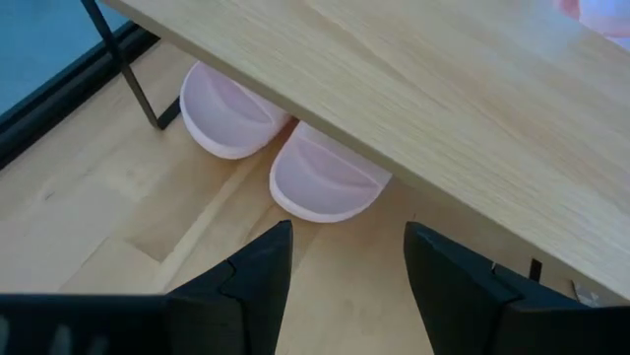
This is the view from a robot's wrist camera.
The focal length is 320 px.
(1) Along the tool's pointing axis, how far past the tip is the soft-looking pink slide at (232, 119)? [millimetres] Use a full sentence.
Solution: The soft-looking pink slide at (232, 119) lies ahead of the gripper tips, along the gripper axis, by 166 mm.
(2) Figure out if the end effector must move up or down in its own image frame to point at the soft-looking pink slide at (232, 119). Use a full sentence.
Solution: For the jaws to point directly at the soft-looking pink slide at (232, 119), the camera frame direction is up.
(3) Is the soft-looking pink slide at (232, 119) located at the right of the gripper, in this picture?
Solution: No
